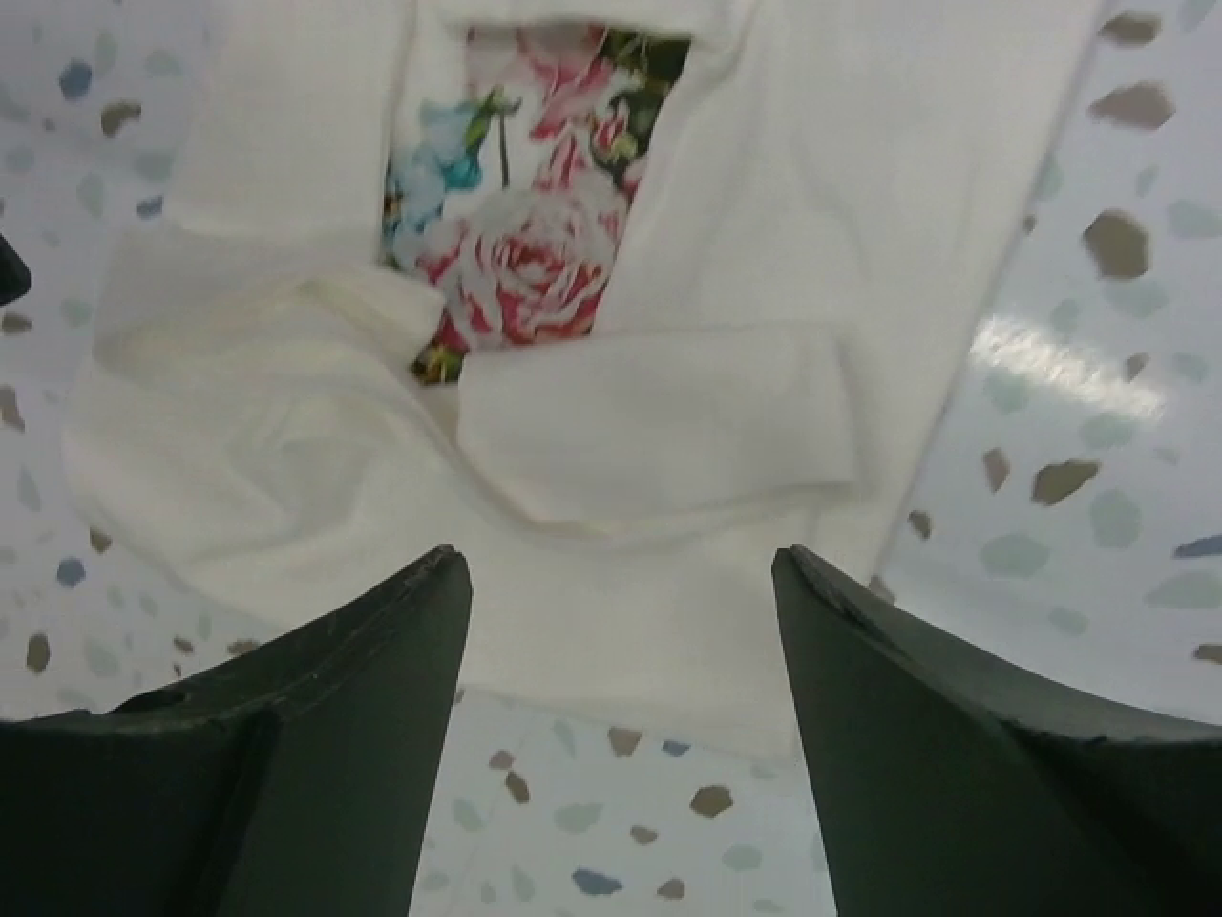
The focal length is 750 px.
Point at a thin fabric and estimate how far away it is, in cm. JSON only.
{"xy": [592, 295], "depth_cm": 24.8}
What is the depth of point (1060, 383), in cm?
22.4
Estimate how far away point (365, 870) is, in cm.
9.0
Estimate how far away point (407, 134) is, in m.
0.25
